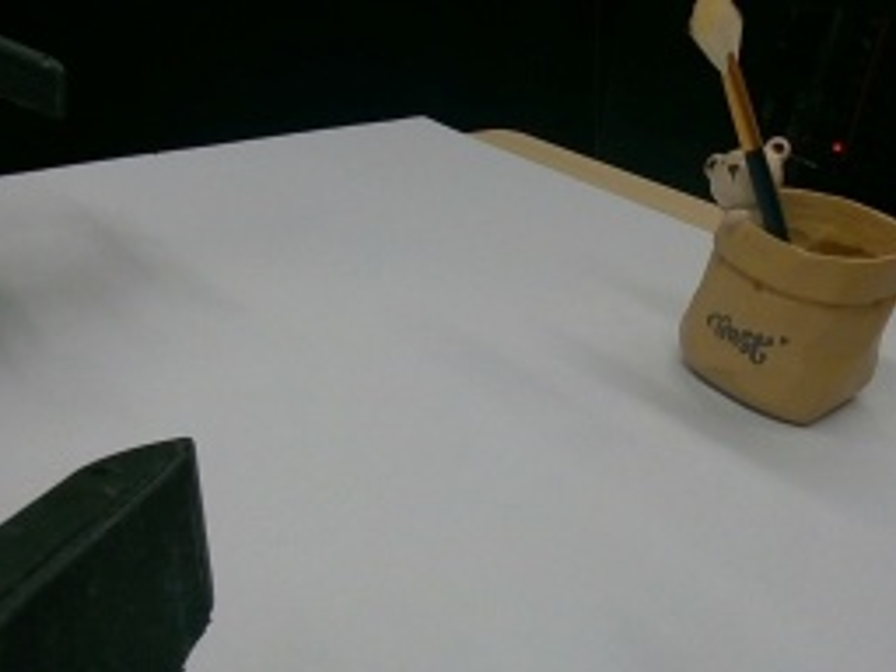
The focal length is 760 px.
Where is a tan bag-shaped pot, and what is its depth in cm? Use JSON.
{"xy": [796, 299], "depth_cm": 29.4}
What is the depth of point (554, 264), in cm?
44.5
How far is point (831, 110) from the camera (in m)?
1.810
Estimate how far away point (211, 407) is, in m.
0.311
